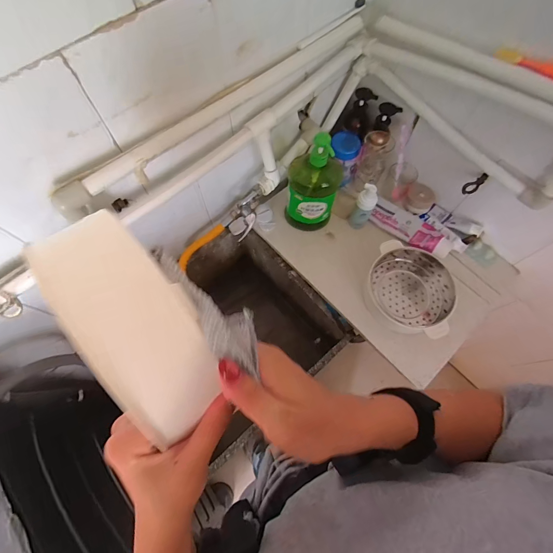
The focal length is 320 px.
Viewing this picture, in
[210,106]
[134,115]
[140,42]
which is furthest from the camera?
[210,106]

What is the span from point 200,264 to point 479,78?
2.318ft

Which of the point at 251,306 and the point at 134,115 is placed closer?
the point at 134,115

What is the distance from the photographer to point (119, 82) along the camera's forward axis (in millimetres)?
400

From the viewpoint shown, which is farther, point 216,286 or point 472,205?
point 216,286

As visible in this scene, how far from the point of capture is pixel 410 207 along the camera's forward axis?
83.3 cm

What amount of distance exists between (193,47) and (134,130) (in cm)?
14.0

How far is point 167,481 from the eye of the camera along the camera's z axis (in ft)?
0.664

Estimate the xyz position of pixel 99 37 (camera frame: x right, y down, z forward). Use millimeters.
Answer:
(-196, -265, 352)

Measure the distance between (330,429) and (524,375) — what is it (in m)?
0.974

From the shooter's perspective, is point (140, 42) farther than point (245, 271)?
No

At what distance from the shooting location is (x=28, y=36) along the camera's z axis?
12.47 inches

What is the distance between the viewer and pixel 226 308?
1.106 metres

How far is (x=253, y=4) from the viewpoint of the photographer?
0.447 meters

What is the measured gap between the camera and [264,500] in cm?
36.2

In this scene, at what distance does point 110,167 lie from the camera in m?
0.456

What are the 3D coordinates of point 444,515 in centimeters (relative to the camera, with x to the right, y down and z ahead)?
(10.9, 15.5, 20.6)

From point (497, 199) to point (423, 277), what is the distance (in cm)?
22.3

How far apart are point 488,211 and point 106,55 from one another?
0.784 m

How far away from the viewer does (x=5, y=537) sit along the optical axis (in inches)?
16.16

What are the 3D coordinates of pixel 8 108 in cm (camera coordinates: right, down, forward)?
(-29.1, -18.2, 34.4)

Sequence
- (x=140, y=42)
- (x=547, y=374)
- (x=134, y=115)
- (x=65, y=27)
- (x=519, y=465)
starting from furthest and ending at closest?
(x=547, y=374), (x=134, y=115), (x=140, y=42), (x=65, y=27), (x=519, y=465)

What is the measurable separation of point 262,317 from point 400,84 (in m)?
0.794
